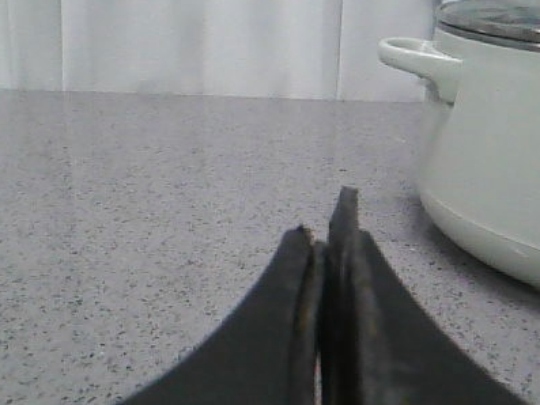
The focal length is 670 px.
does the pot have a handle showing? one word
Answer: Yes
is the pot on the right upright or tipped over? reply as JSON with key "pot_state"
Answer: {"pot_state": "upright"}
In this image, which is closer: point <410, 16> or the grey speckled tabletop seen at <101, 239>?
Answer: grey speckled tabletop seen at <101, 239>
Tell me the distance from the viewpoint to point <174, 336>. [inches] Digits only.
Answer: 12.5
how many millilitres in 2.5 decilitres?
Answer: 2.5 decilitres is 250 millilitres.
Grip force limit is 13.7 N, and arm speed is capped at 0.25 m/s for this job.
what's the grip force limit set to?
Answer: 13.7 N
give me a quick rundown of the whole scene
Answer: A speckled grey surface fills most of the view, with a pale paneled backdrop behind it. A white pot with a side handle stands on the right, partly cut off by the frame. Dark, blurry gripper fingers come up from the bottom edge.
